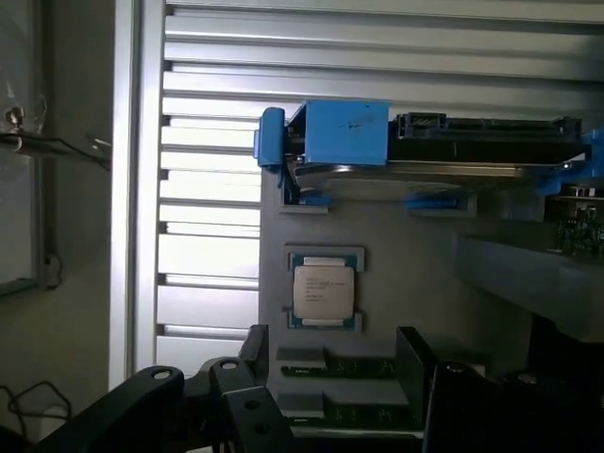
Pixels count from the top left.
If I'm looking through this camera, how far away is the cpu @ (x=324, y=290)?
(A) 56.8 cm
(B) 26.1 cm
(B) 26.1 cm
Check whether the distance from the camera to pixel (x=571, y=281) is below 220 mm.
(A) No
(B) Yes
(B) Yes
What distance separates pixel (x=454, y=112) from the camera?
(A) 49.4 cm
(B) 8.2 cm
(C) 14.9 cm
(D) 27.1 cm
(D) 27.1 cm
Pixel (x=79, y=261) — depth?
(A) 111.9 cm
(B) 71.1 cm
(A) 111.9 cm
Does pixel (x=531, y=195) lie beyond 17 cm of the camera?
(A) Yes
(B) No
(A) Yes
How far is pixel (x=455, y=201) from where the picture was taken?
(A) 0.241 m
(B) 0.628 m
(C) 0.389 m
(A) 0.241 m
